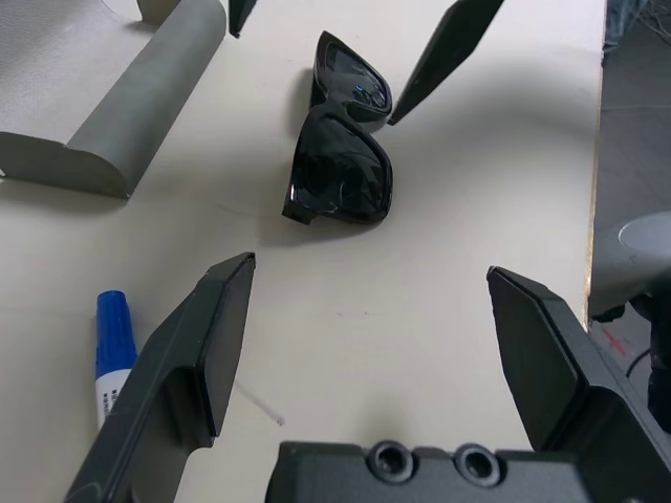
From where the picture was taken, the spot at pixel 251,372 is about 15 cm away.
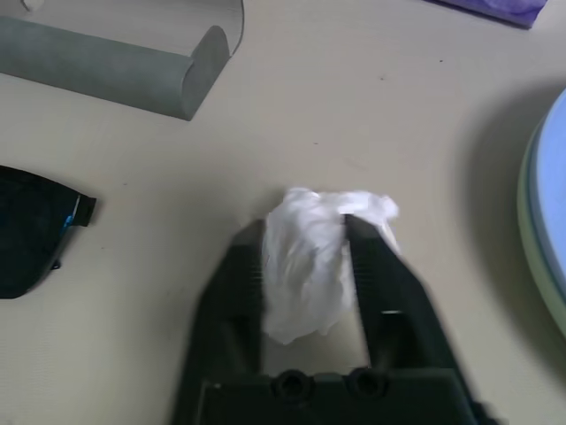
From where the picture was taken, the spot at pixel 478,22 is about 24 cm away.
